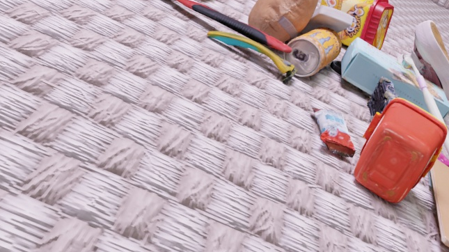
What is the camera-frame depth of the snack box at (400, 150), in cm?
68.0
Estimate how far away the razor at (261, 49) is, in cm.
86.5
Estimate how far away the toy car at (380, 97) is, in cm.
90.5
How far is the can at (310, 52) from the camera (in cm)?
95.7
